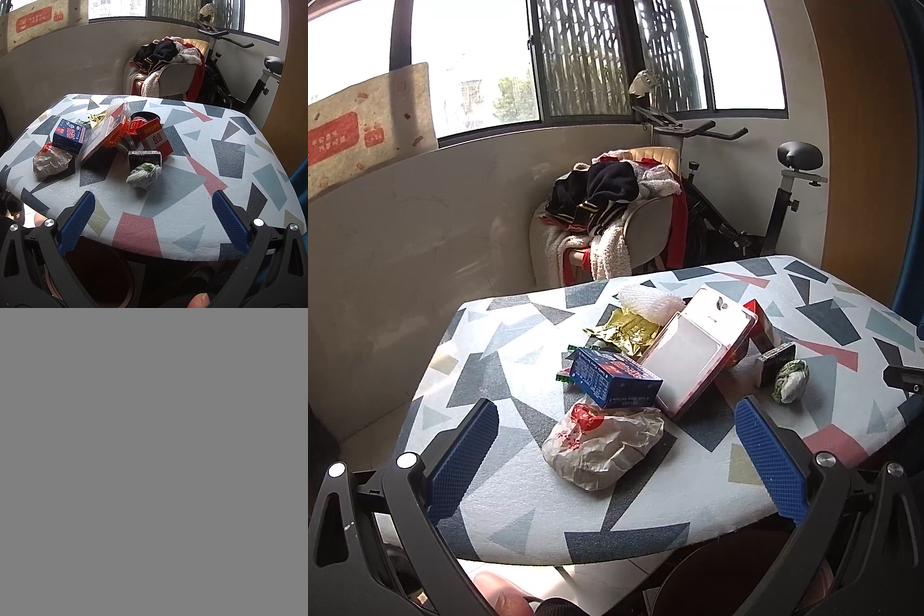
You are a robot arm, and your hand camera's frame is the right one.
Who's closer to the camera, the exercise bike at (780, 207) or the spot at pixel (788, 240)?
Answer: exercise bike at (780, 207)
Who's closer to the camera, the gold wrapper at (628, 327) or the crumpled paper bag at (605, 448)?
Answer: crumpled paper bag
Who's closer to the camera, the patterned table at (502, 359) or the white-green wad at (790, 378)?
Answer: white-green wad
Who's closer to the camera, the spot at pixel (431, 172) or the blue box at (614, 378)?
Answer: blue box at (614, 378)
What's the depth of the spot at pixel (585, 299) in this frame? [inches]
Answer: 25.3
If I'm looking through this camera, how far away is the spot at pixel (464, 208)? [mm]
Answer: 1067
